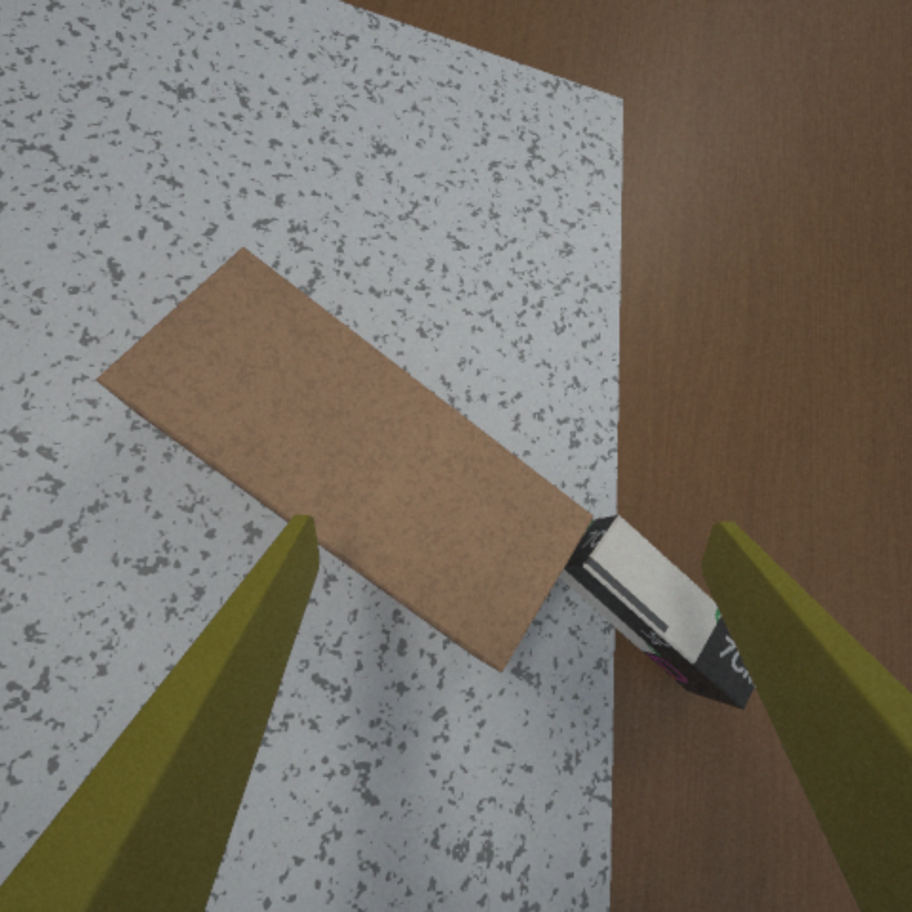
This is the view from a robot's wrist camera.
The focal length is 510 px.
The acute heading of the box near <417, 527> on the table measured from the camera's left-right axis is 35°.
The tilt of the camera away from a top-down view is 18°.
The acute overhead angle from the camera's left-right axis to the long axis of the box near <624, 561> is 40°.
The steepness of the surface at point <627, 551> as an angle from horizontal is 0°.
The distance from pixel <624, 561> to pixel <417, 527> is 7 cm.
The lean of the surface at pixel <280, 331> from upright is 90°.
